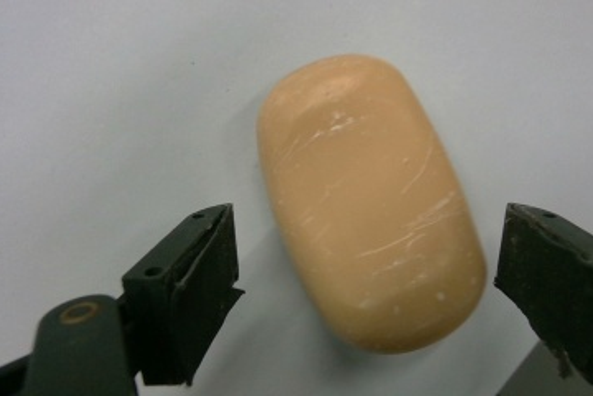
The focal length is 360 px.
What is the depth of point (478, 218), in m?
0.135
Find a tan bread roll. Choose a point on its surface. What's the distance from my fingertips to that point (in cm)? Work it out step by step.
Where the fingertips would meet: pixel (370, 222), depth ≈ 11.4 cm
Tan bread roll: pixel (369, 198), depth ≈ 10.0 cm
Ahead = object depth - fingertip depth = 10.0 - 11.4 = -1.4 cm
Right of the fingertips ≈ -0.1 cm
Down from the fingertips ≈ -0.7 cm
Total distance = √(ahead² + right² + down²) = √((-1.4)² + (-0.1)² + (-0.7)²) = 1.6 cm
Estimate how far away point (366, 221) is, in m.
0.099
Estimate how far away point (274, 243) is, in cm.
12.7
